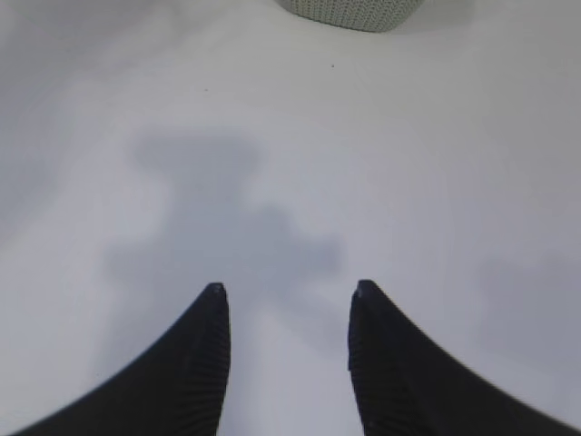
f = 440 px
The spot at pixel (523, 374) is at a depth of 12 inches.
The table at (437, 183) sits 14 inches from the camera.
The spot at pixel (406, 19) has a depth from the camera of 16 inches.
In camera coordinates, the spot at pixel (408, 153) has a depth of 14 inches.
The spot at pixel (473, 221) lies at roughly 14 inches from the camera.
